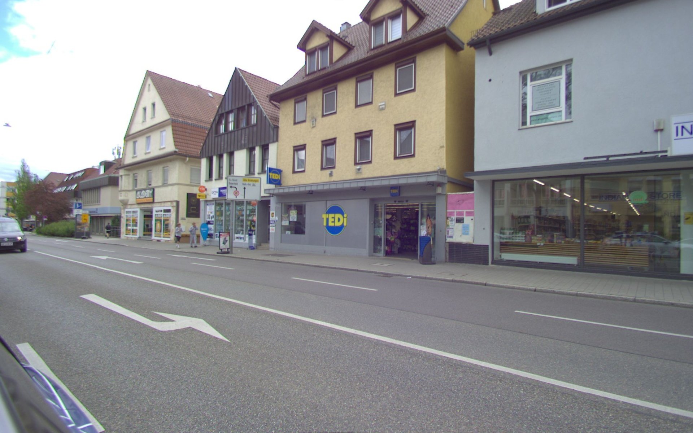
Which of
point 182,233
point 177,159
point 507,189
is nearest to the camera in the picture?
point 507,189

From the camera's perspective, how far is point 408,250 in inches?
778

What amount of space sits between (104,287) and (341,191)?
35.9 feet

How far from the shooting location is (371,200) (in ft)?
53.9

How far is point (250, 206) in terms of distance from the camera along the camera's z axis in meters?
23.2

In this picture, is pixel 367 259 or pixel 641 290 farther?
pixel 367 259

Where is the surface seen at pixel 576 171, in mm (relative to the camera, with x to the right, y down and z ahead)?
(7205, -1290, 11040)

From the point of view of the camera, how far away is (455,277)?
34.5 feet

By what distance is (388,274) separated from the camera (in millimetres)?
11545

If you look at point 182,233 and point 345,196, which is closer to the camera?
point 345,196

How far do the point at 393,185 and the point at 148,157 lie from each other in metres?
27.3

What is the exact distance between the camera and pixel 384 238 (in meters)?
16.2

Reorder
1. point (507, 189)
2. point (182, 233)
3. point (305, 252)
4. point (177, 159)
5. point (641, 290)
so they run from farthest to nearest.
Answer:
1. point (177, 159)
2. point (182, 233)
3. point (305, 252)
4. point (507, 189)
5. point (641, 290)

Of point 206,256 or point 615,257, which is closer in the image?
point 615,257

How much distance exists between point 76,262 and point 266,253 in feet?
27.1

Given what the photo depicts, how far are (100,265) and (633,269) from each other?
17496mm

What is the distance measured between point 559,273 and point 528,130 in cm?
465

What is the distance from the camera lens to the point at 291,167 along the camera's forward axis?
66.3 feet

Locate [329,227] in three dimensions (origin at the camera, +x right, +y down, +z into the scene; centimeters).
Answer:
(-60, 57, 1803)

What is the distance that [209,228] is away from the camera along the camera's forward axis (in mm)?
25950

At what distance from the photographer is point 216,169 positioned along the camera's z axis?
25.5 meters

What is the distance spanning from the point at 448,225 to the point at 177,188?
2333 cm

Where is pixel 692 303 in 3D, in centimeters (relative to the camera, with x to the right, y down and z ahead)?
(681, 167, 699)
